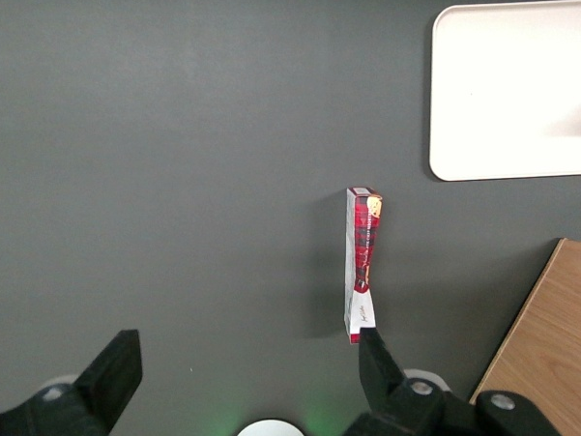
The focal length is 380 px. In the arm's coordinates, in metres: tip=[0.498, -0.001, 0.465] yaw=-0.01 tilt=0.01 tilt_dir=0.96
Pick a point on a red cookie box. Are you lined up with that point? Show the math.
Red cookie box: pixel (363, 264)
Spot straight below the gripper: (263, 197)
Error right in the picture ≈ 0.144 m
Error up in the picture ≈ -0.089 m
Picture right, in the arm's axes = (cos(yaw), sin(yaw)) = (cos(-0.01), sin(-0.01)) = (1.000, -0.010)
Picture up, in the arm's axes = (-sin(yaw), cos(yaw)) = (0.010, 1.000)
Move = error right × picture right + error up × picture up = 0.144 × (1.000, -0.010) + (-0.089) × (0.010, 1.000) = (0.143, -0.090) m
Target = tip + move = (0.498, -0.001) + (0.143, -0.090) = (0.641, -0.091) m
Distance to move = √(0.143² + (-0.090)²) = 0.169 m
Lined up (within 0.02 m)? 0.169 ≥ 0.02, so no
